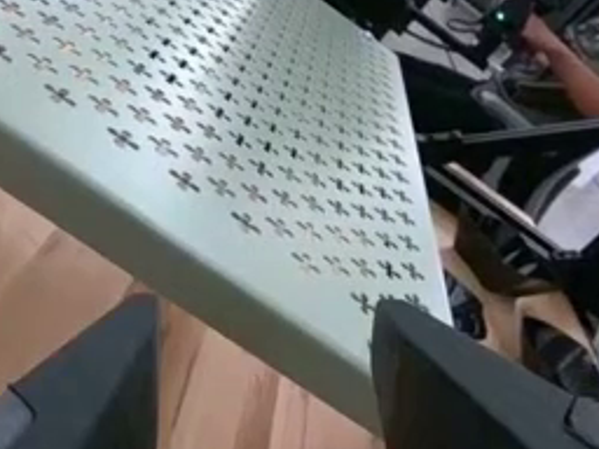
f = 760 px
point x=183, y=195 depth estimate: 16.1 cm
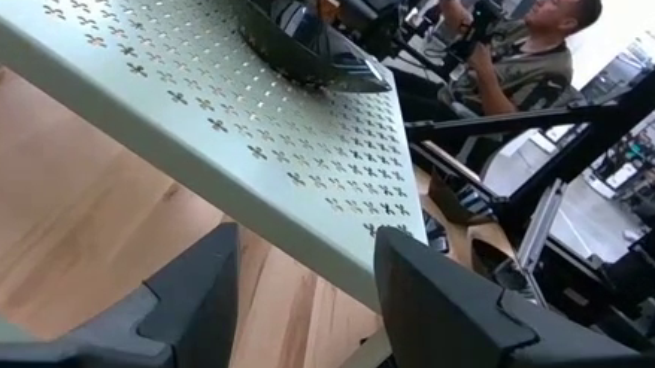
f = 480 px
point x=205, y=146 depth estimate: 14.6 cm
